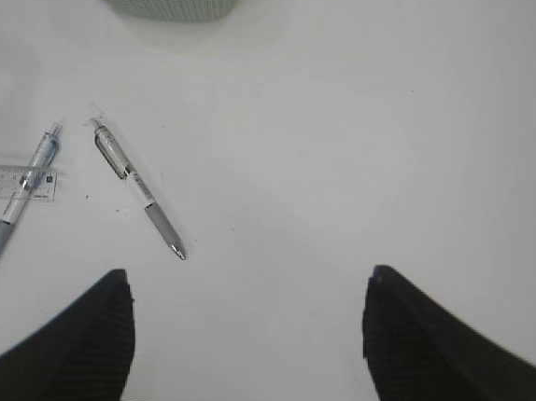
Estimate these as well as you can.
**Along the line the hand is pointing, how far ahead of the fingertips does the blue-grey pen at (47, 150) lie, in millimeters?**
291

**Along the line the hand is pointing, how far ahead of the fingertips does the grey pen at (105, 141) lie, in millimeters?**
288

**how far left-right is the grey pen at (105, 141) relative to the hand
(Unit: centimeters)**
11.9 left

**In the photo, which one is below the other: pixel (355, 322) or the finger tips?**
pixel (355, 322)

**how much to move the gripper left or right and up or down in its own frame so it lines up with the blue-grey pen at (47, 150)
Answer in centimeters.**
17.2 left and 6.9 down

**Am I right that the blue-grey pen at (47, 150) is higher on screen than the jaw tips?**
yes

